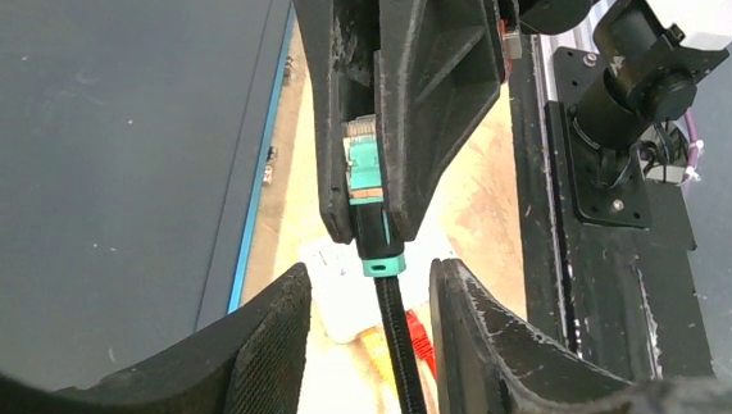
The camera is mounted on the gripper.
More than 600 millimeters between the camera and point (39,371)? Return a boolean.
false
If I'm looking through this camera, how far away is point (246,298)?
383 millimeters
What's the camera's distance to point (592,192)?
461 millimeters
